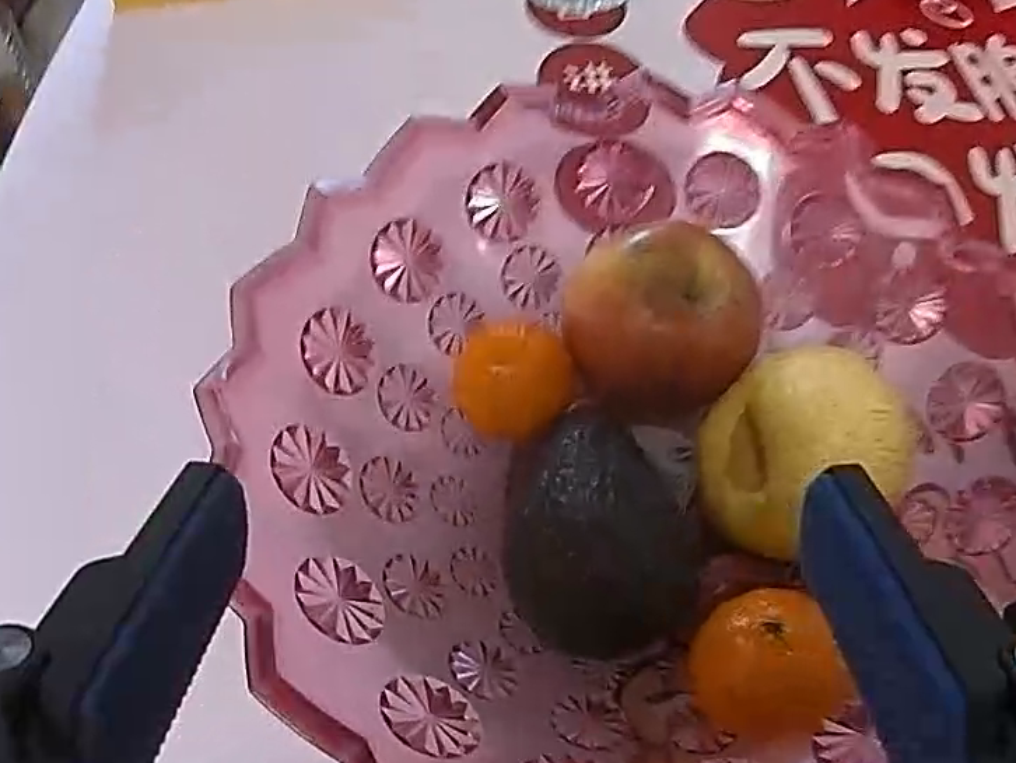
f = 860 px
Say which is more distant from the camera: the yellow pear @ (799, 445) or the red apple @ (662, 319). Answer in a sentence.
The more distant is the red apple.
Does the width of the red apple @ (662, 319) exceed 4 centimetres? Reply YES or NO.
YES
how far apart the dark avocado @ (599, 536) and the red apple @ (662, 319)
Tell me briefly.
Around 7.3 centimetres, point to point.
